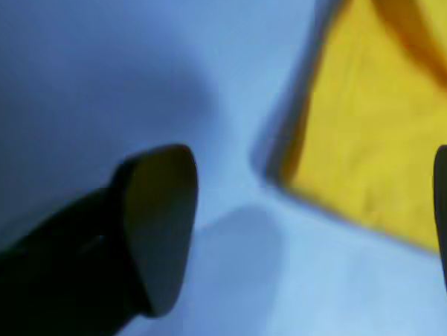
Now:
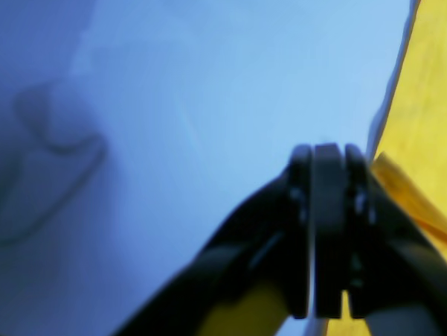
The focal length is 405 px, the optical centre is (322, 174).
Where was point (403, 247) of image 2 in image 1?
on the gripper
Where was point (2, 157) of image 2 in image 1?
out of view
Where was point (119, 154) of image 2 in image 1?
out of view
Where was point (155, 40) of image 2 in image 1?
out of view
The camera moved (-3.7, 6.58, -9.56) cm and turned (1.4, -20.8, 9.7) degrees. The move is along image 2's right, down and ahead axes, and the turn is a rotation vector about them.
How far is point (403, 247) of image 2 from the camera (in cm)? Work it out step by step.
Match in image 1: it moves with the camera, so can't triangulate
Estimated depth ≈ 7.7 cm
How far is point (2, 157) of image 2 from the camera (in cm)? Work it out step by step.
Match in image 1: out of view, so can't triangulate
Estimated depth ≈ 25.1 cm
